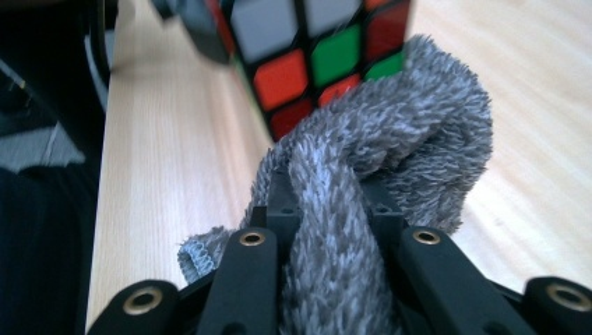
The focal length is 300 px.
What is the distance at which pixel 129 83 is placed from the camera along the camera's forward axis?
26.9 centimetres

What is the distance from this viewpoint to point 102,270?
173 mm

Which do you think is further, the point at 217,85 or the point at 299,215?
the point at 217,85

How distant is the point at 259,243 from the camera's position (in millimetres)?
69

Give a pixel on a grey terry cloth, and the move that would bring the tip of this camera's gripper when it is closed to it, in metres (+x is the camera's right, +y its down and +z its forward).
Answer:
[390,131], offset (0.018, -0.017, -0.025)

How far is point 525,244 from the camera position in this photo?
6.71 inches

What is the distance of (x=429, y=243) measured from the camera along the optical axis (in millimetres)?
68

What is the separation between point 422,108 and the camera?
0.09 metres

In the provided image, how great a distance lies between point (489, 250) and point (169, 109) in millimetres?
244

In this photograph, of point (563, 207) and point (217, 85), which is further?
point (217, 85)

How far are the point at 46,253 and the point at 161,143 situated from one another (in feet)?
0.34

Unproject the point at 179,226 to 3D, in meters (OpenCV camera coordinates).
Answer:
(-0.072, 0.037, 0.187)

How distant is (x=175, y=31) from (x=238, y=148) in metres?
0.18

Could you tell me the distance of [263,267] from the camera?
61 mm

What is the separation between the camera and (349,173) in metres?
0.08

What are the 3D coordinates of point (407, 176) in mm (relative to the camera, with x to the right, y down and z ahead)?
(37, 3, 102)

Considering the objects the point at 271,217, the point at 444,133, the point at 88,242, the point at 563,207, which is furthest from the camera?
the point at 88,242
